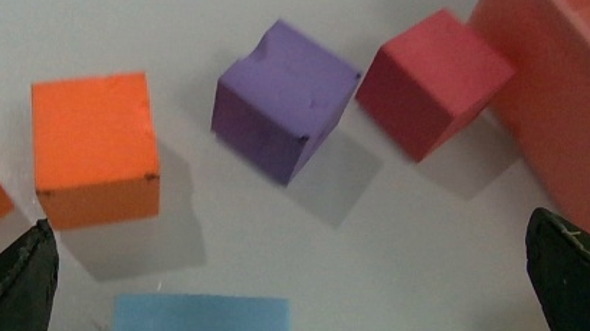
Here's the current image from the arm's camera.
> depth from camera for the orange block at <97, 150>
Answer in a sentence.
The image puts the orange block at <97, 150> at a depth of 27.9cm.
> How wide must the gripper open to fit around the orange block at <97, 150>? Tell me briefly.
The estimated width of the orange block at <97, 150> is 5.8cm.
